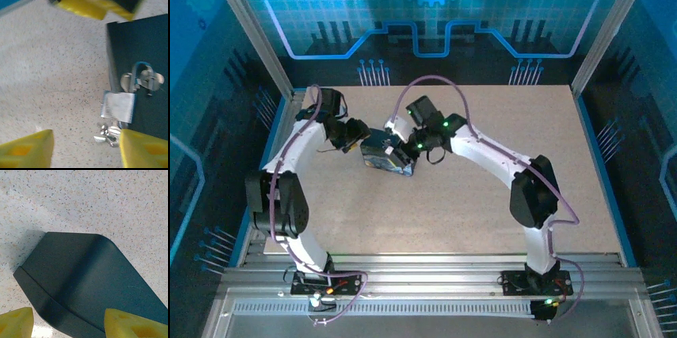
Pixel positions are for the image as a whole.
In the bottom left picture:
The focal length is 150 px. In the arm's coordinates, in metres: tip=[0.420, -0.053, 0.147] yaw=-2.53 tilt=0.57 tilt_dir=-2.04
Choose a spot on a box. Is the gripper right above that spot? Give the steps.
Box: pixel (89, 284)
Spot straight below the gripper: (62, 310)
Error right in the image ~ 0.022 m
Error up in the image ~ 0.014 m
Image right, in the arm's axes = (cos(yaw), sin(yaw)) = (cos(-2.53), sin(-2.53)) = (-0.819, -0.574)
Image up, in the arm's axes = (-sin(yaw), cos(yaw)) = (0.574, -0.819)
Move = error right * image right + error up * image up = 0.022 * (-0.819, -0.574) + 0.014 * (0.574, -0.819) = (-0.010, -0.024) m
Goal = tip + move = (0.420, -0.053) + (-0.010, -0.024) = (0.410, -0.077) m
Distance to move = sqrt((-0.010)**2 + (-0.024)**2) = 0.026 m
Lined up (within 0.02 m)? 0.026 >= 0.02, so no
